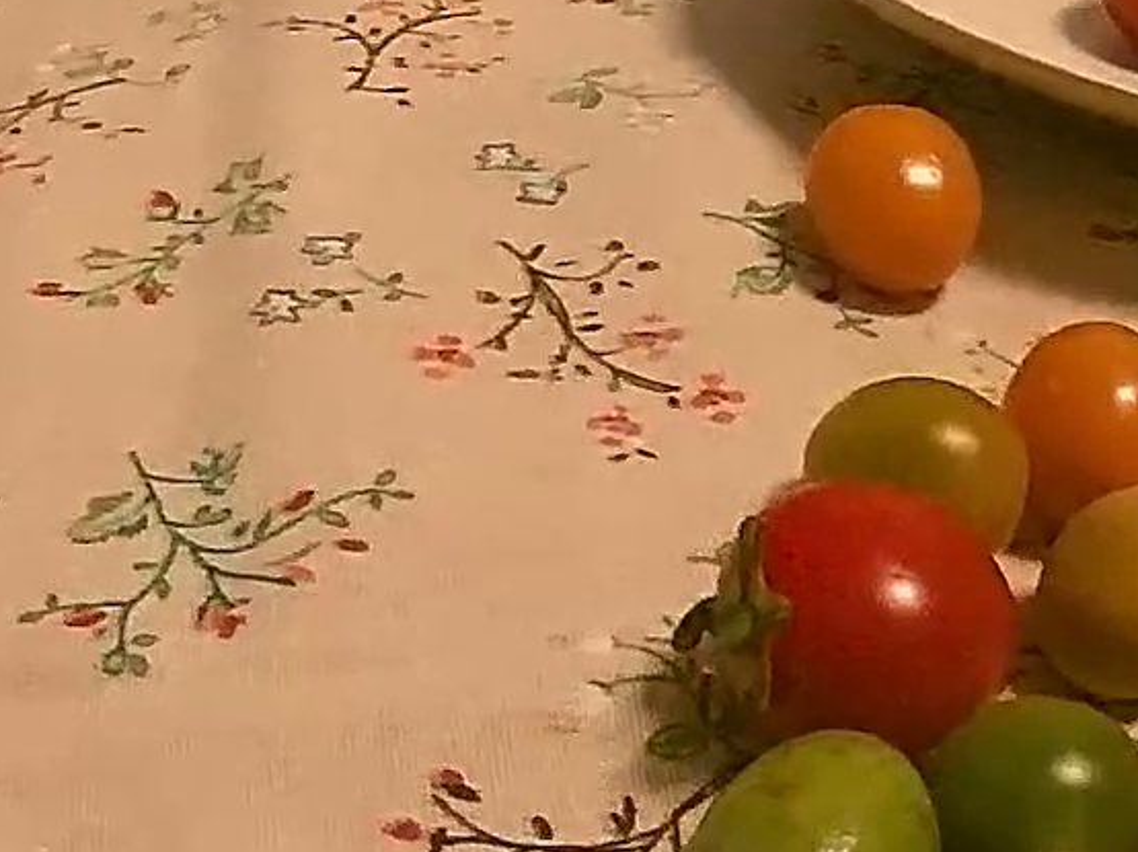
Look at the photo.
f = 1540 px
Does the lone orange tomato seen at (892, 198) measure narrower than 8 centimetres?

yes

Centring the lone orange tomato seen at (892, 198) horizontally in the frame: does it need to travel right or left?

left

